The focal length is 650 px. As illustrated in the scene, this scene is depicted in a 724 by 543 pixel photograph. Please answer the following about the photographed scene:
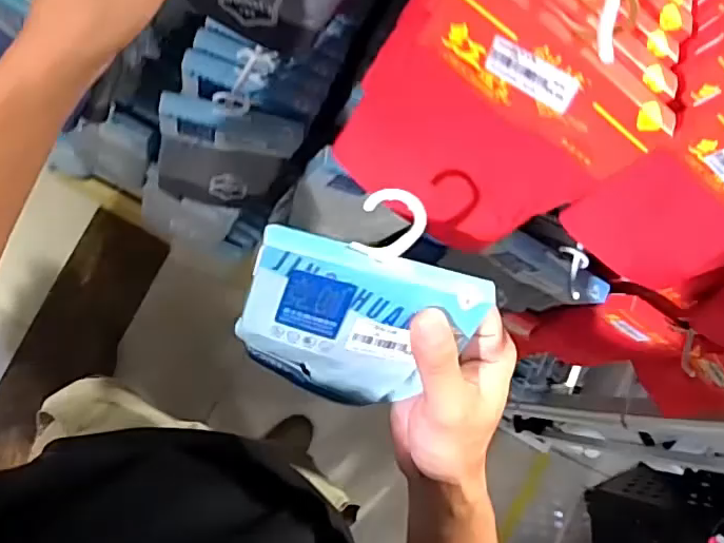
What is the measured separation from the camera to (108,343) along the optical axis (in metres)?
1.508

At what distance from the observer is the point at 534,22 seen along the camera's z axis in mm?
265

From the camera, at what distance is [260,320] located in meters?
0.344

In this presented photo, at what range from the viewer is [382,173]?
0.381 meters

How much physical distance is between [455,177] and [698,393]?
572 millimetres

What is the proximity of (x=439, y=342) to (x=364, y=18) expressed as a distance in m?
0.350

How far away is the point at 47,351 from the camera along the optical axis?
1.483 metres

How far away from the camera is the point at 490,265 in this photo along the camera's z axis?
0.601 meters

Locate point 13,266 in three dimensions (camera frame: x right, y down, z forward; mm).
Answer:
(-805, -1, 1350)

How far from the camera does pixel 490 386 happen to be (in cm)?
35.6

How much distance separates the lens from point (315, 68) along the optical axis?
541mm

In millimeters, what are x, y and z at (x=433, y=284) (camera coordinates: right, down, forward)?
(36, 7, 324)

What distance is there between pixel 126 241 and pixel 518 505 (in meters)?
1.467

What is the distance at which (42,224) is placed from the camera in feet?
4.450

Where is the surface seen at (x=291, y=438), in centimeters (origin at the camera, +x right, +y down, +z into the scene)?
(-16.6, 41.9, 158.9)
